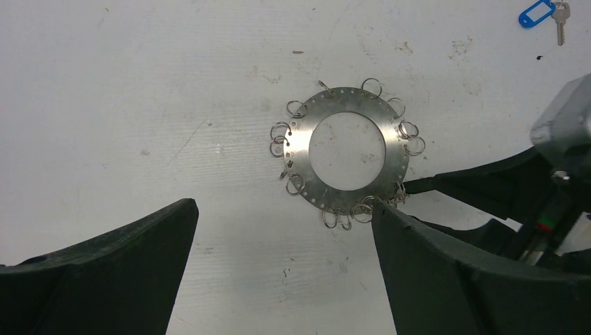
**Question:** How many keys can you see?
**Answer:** One

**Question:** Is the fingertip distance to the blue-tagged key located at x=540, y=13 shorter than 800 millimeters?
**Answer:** yes

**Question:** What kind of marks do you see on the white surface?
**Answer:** Dark scuffs and scratches

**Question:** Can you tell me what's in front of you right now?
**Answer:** I see a flat metal ring with small wire loops around its edge lying on a scuffed white surface, with a blue-tagged key at the top right and dark gripper parts at the edges of my view.

